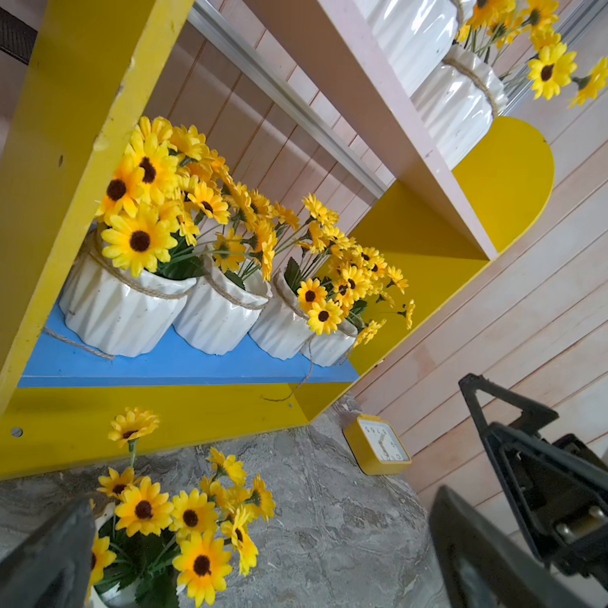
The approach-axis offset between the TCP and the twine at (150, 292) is 6.6 inches.
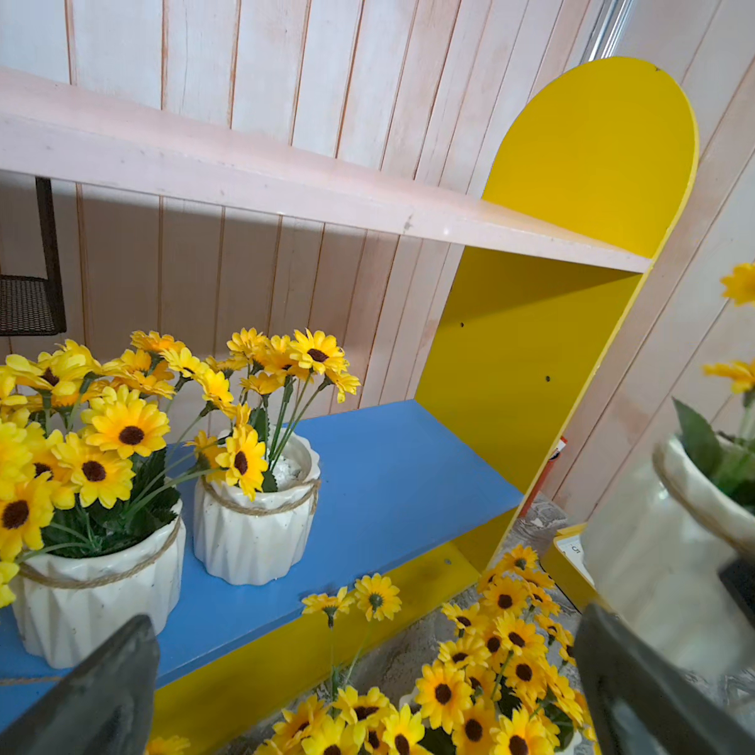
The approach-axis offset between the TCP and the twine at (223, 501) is 6.1 inches.
